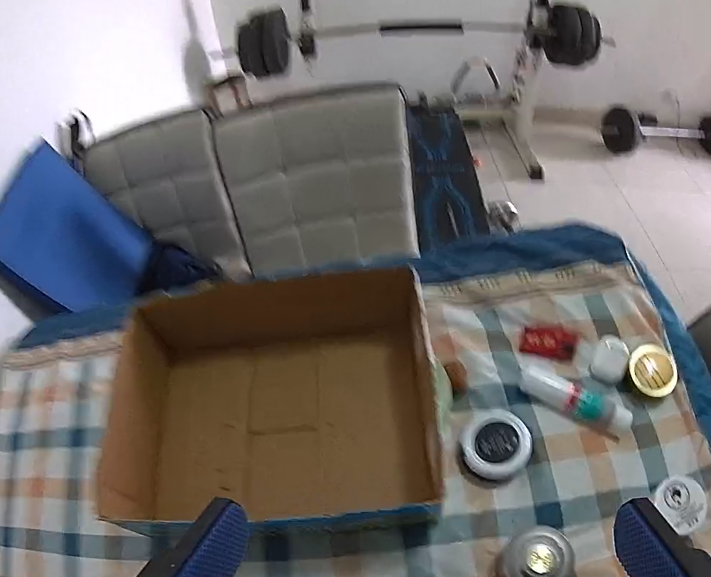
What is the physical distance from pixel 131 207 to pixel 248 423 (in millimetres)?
769

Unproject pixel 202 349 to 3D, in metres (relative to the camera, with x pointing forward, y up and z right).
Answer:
(0.540, -0.070, -0.196)

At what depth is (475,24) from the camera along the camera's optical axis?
1576mm

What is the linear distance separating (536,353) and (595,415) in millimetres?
104

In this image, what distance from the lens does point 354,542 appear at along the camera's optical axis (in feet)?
1.227

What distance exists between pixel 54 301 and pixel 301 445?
657 mm

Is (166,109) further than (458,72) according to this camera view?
No

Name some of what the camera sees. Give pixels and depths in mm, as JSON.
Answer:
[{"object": "red packet", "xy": [547, 342], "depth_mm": 484}, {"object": "black-lidded white jar", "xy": [494, 447], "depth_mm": 404}, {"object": "white tube", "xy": [576, 398], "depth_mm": 424}, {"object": "silver round tin", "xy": [534, 562], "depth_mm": 306}, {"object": "gold lid", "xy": [652, 371], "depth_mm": 424}, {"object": "empty cardboard box", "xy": [275, 399], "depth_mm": 488}]

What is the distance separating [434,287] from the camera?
1.840 feet

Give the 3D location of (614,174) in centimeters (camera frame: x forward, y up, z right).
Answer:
(186.4, 61.1, 122.0)

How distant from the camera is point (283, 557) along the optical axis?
0.372m

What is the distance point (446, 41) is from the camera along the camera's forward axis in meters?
1.835

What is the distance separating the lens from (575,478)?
0.385m

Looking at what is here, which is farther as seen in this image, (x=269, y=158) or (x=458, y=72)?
(x=458, y=72)

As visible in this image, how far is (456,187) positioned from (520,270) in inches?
43.95

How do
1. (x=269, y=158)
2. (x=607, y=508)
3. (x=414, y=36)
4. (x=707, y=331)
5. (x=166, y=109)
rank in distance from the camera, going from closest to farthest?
(x=607, y=508) < (x=707, y=331) < (x=269, y=158) < (x=166, y=109) < (x=414, y=36)

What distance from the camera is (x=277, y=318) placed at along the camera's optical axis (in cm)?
50.8

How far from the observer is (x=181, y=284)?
0.985 metres
